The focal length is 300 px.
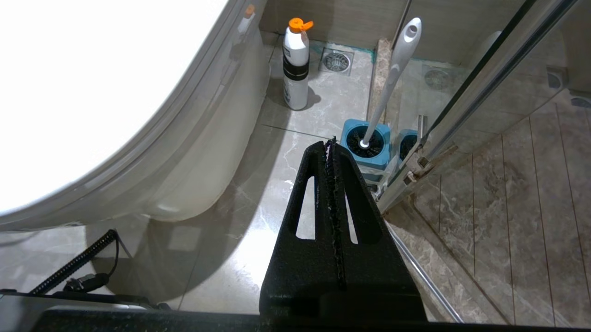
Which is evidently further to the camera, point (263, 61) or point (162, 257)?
point (263, 61)

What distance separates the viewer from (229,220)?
27.24 inches

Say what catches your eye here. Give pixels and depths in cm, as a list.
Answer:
- toilet brush (392,78): 41.6 cm
- orange cap (296,25): 58.9 cm

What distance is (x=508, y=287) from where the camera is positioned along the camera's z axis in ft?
1.907

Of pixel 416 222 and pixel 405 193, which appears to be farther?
pixel 416 222

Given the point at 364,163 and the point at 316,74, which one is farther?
the point at 316,74

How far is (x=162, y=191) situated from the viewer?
501 millimetres

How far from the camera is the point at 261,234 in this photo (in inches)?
26.72

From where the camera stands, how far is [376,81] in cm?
79.7

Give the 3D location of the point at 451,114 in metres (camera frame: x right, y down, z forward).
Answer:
(0.171, -0.058, 0.326)

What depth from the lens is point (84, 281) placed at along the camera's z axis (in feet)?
1.648

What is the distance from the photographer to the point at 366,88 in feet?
2.722

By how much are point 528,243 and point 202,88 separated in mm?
702

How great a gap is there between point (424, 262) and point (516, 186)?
0.298 metres

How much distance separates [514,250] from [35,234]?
1071 millimetres

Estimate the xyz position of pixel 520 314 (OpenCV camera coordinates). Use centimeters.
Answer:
(42.8, 28.3, 55.9)

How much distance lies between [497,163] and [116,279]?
2.973 ft

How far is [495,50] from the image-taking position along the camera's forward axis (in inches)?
9.84
